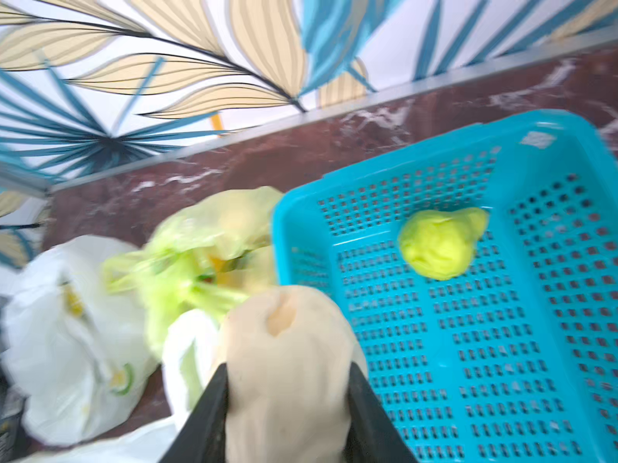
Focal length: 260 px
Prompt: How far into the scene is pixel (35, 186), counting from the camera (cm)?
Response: 56.3

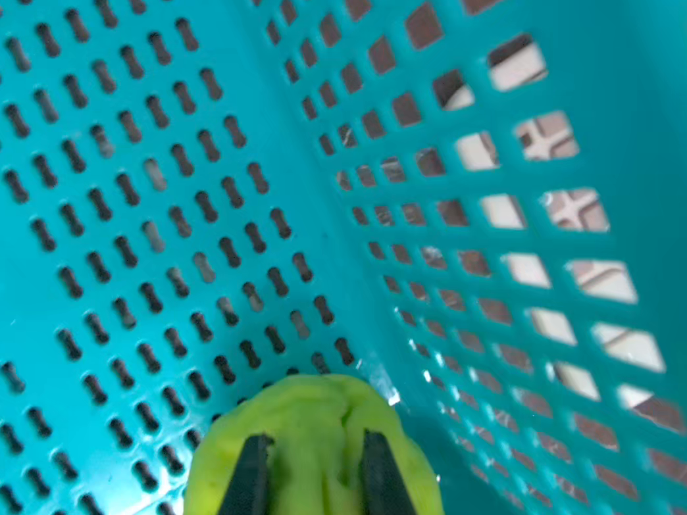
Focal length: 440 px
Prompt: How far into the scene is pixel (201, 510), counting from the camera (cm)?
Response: 10.3

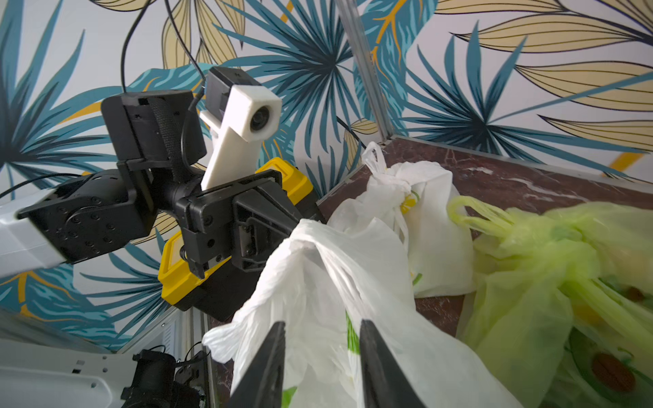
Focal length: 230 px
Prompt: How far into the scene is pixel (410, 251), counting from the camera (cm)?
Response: 35.0

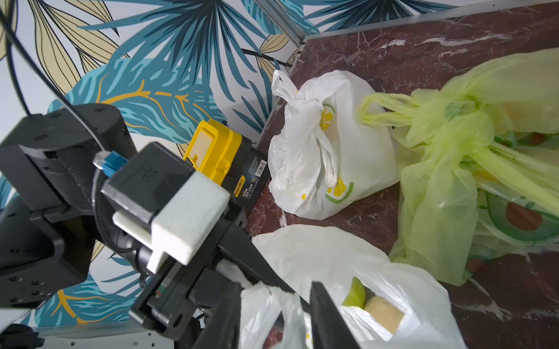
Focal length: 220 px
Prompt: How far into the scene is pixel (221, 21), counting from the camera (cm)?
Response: 57.9

